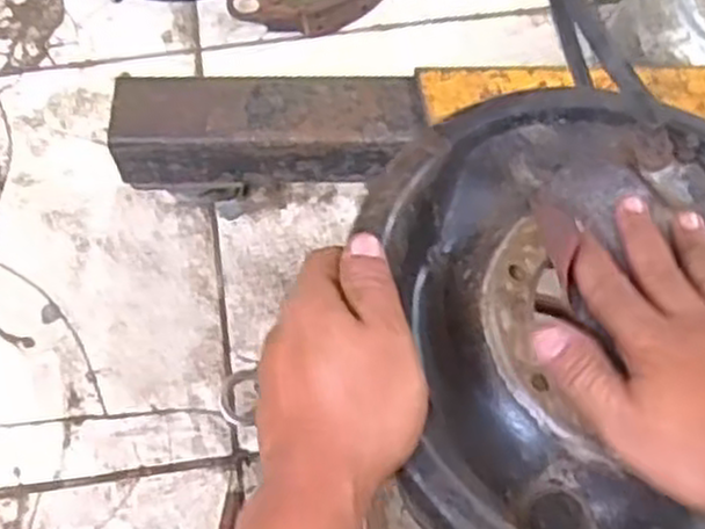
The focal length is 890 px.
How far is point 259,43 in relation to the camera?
865mm

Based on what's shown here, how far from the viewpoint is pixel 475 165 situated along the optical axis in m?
0.466

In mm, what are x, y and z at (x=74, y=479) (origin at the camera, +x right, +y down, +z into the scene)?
(-219, 169, 703)

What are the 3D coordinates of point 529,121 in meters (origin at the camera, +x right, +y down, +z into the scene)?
(0.095, -0.077, 0.478)

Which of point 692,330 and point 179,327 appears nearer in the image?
point 692,330

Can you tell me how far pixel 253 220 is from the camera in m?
0.788

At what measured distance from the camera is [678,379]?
0.375 meters

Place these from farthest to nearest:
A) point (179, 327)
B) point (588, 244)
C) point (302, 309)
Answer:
point (179, 327)
point (588, 244)
point (302, 309)

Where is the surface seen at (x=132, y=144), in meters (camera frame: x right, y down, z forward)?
(-0.161, -0.088, 0.644)

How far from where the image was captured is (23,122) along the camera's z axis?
2.712 ft

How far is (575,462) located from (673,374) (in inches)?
2.36

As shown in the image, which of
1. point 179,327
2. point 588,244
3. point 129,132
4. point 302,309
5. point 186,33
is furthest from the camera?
point 186,33

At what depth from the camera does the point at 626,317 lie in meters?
0.408

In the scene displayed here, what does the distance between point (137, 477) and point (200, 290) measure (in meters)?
0.160

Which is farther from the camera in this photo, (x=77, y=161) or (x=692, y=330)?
(x=77, y=161)

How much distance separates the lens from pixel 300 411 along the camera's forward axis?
0.355m

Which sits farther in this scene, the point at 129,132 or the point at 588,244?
the point at 129,132

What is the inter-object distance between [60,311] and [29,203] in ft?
0.364

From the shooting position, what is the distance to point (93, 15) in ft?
2.871

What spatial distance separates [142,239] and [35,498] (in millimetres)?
231

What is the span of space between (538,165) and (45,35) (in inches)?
23.39

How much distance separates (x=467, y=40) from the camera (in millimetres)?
873

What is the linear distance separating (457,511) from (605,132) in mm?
226
